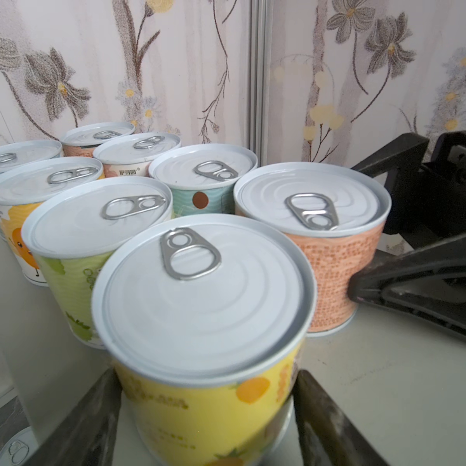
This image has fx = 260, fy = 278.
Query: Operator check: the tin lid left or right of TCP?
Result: left
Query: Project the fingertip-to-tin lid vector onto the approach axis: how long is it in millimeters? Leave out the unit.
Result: 135
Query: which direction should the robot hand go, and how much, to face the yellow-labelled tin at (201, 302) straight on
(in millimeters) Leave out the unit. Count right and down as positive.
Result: -1, -32
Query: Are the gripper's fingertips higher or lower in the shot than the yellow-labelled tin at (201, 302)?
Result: lower
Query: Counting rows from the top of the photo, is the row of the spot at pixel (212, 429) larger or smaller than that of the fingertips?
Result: larger
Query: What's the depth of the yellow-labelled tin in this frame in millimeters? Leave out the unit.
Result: 82
